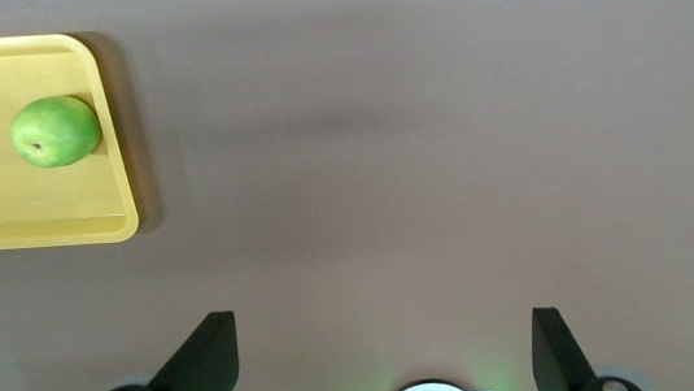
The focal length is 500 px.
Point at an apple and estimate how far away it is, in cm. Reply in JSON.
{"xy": [56, 130], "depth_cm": 54.5}
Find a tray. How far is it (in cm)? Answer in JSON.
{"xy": [75, 204], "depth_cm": 64.8}
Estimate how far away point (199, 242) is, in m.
0.67
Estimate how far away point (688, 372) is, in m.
0.76
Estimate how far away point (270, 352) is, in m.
0.73
